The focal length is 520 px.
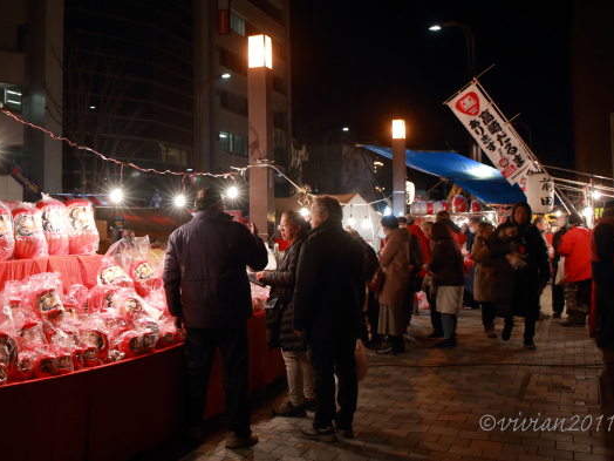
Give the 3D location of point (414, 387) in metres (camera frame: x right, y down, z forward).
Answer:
(1.21, 1.77, 5.93)

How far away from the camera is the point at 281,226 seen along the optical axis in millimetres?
5232

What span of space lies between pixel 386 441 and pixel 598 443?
1699 mm

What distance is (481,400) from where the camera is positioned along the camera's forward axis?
17.8 feet

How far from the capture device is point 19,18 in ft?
88.9

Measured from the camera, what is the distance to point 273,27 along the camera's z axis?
44171 mm

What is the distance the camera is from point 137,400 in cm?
396

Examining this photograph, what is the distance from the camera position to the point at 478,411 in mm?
5111

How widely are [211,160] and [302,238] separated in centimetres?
3263

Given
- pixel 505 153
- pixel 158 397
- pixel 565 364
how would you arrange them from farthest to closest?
pixel 505 153, pixel 565 364, pixel 158 397

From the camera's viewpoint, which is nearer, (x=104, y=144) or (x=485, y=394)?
(x=485, y=394)

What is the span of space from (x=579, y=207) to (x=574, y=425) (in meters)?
16.5

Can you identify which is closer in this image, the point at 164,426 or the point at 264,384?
the point at 164,426

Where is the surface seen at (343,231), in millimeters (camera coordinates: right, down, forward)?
(313, 10, 4469)

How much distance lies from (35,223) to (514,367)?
5836mm

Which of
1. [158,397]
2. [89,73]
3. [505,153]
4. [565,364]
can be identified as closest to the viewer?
[158,397]

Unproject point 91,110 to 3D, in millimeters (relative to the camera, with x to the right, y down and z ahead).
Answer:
(-12142, -6749, 28942)

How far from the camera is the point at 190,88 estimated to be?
36675 millimetres

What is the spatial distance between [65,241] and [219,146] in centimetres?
3272

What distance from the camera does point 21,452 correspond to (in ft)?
10.5

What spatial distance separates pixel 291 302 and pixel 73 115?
1037 inches

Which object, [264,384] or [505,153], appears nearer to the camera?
[264,384]

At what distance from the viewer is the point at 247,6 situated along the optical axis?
39976 millimetres
